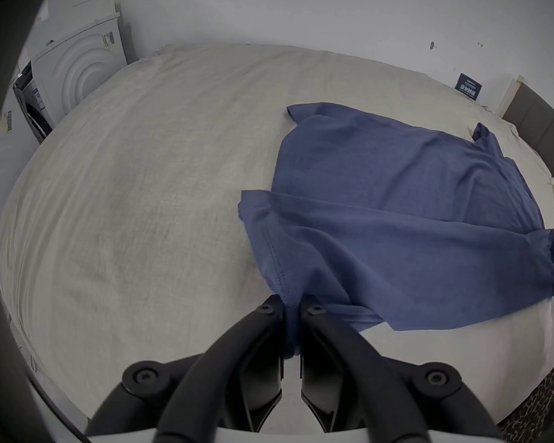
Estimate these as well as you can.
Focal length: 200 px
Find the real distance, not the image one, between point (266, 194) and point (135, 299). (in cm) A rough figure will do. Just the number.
16
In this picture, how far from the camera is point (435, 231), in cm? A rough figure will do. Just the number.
17
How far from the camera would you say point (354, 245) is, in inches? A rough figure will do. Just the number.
7
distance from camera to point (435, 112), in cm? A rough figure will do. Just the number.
36
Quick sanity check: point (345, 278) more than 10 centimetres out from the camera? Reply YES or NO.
YES
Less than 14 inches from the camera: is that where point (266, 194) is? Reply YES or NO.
YES
